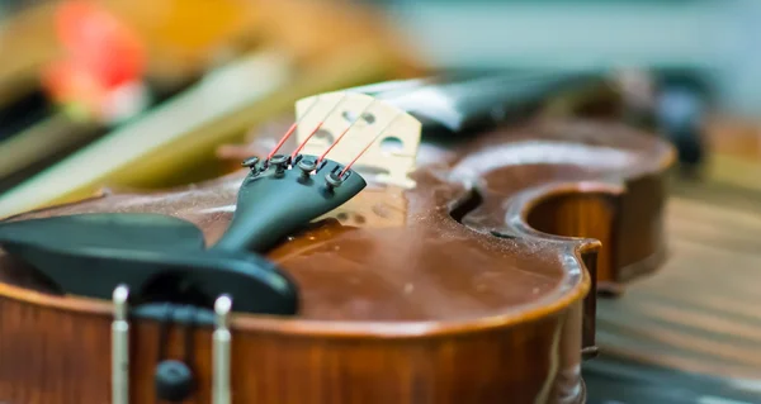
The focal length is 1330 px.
1. Tell me the actual length of the violin bridge @ x=360, y=133. Reply in plain English.
Estimated 1.5 inches.
